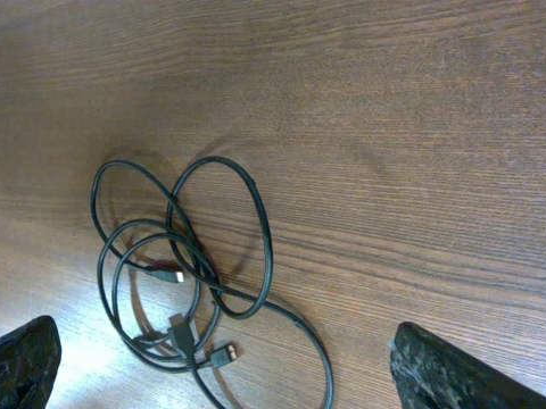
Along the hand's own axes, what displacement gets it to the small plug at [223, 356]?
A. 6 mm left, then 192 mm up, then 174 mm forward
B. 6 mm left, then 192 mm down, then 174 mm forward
B.
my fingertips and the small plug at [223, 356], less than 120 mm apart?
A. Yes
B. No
B.
